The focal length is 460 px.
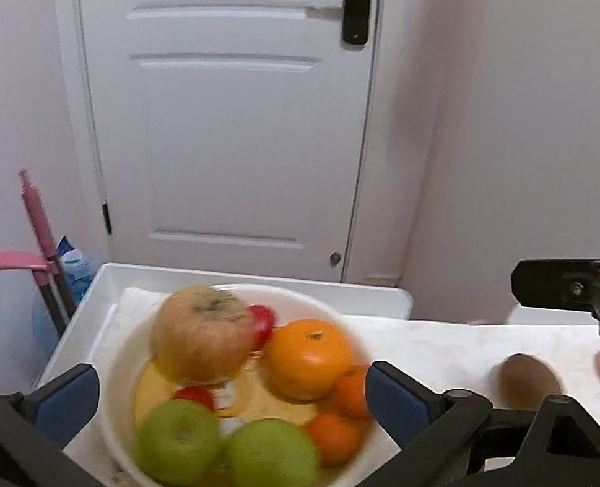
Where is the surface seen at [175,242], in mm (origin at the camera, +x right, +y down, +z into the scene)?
(-396, -5, 1441)

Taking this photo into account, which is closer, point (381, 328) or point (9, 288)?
point (381, 328)

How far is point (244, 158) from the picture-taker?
4.179ft

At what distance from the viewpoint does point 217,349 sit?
0.294m

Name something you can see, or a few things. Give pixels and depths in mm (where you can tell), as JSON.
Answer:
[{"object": "white bowl", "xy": [300, 307]}, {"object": "brownish apple", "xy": [201, 334], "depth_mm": 293}, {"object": "white table", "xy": [387, 297], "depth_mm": 397}, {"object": "white door", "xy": [226, 52], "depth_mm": 1100}, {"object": "pink mop handle", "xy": [37, 220], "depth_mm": 461}, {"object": "kiwi", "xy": [530, 381], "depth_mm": 327}]

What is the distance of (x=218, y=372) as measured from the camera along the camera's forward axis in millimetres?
303

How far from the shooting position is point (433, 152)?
123.7cm

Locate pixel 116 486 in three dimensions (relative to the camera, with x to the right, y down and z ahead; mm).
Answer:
(-115, 158, 252)

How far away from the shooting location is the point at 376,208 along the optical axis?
53.83 inches

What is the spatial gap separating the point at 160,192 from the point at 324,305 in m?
1.075

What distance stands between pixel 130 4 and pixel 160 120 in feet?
1.119

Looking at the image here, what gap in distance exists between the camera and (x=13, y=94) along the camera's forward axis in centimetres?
86.4

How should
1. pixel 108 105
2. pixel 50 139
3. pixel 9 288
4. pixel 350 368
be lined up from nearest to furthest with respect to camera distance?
pixel 350 368
pixel 9 288
pixel 50 139
pixel 108 105

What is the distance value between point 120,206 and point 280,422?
1.253 m

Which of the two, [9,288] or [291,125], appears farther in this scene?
[291,125]

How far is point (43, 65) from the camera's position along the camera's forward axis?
976 millimetres

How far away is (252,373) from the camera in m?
0.344

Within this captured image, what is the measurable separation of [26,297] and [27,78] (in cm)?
55.0
